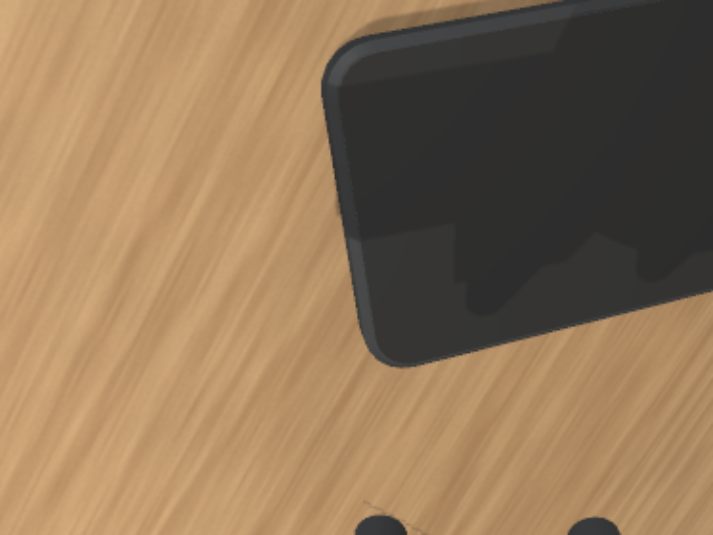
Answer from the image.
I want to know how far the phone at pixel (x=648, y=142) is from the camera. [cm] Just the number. 16.8
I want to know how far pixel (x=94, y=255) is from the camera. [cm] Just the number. 16.2
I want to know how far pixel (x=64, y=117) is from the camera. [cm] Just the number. 15.1
